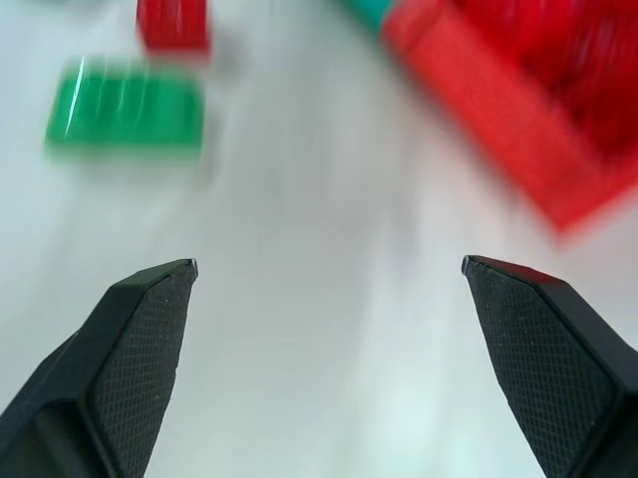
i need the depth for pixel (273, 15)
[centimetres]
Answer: 22.1 cm from the camera.
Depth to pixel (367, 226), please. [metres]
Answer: Roughly 0.183 m.
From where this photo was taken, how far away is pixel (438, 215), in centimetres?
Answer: Roughly 18.8 cm from the viewpoint.
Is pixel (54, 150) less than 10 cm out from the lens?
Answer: no
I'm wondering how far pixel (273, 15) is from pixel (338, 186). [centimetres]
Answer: Estimated: 11.2 cm.
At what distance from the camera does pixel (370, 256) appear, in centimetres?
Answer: Somewhere near 17.7 cm.
